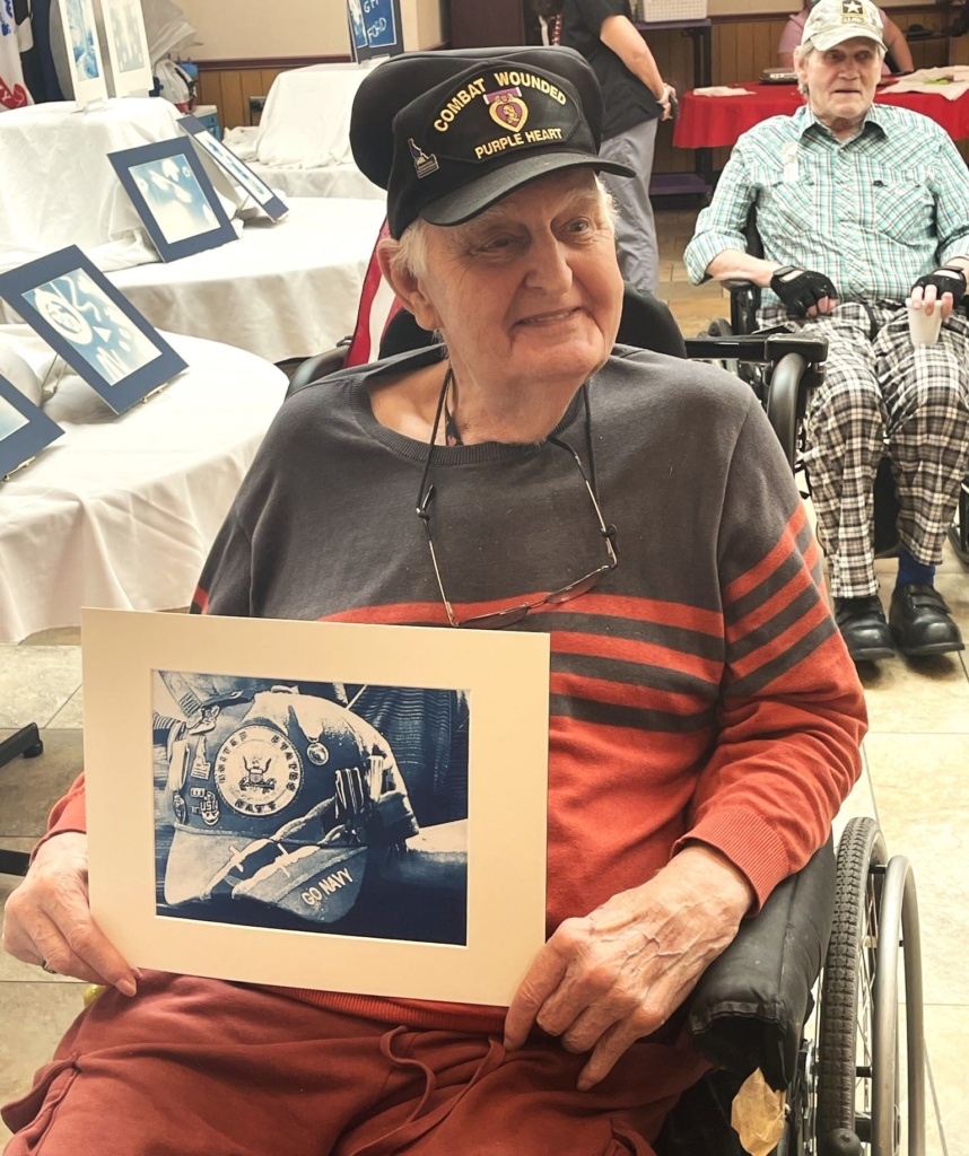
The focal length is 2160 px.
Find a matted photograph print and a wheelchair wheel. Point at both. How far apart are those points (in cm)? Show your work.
Matted photograph print: pixel (320, 802), depth ~ 171.3 cm
Wheelchair wheel: pixel (849, 984), depth ~ 181.6 cm
Difference in the image plane ~ 46.7 cm
Depth difference = 181.6 - 171.3 = 10.3 cm
Total distance = sqrt(difference in the image plane**2 + depth difference**2) = sqrt(46.7**2 + 10.3**2) = 47.8 cm
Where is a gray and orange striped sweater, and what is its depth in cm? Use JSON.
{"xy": [630, 656], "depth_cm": 188.8}
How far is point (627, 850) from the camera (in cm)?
188.0
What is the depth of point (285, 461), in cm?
203.8
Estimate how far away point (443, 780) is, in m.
1.702
